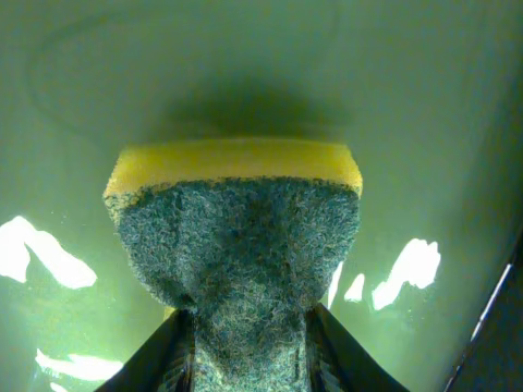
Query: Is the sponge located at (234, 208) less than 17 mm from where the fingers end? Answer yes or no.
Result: no
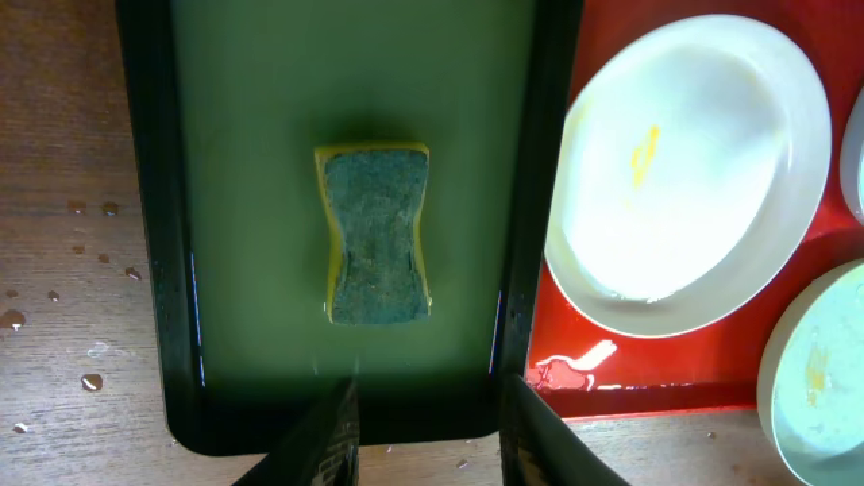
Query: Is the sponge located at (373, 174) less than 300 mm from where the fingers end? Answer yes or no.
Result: yes
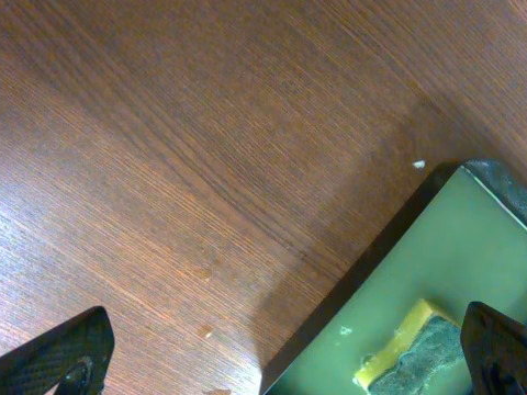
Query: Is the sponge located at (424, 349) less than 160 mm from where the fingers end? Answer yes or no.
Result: no
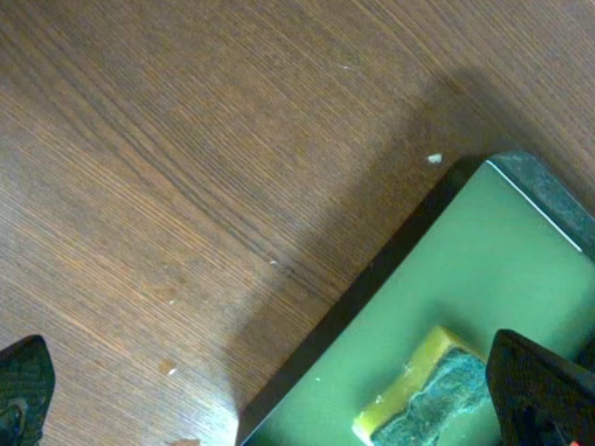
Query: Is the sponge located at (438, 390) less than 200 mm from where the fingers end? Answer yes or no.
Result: no
